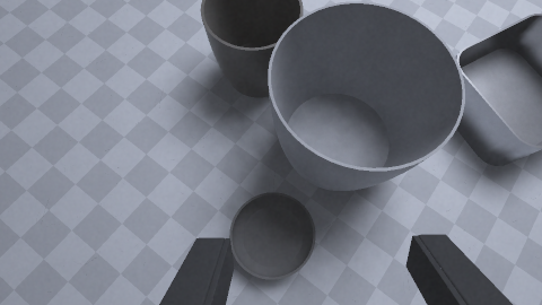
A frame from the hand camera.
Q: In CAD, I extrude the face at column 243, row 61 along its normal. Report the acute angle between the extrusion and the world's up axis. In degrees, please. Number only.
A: 89
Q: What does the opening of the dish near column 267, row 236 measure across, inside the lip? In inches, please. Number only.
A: 3.1
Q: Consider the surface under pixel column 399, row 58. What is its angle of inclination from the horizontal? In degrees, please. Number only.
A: 85
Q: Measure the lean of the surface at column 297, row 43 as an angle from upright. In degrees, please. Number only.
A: 3
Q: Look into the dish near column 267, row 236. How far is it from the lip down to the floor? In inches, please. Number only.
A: 0.7
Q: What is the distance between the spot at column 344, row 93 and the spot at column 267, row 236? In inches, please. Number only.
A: 7.6
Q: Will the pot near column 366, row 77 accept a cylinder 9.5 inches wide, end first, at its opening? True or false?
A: False.
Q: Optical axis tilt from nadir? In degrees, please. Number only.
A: 22
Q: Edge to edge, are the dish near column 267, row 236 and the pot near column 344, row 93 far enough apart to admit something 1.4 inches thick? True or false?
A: False.
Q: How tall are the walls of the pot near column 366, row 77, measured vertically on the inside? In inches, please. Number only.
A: 4.3
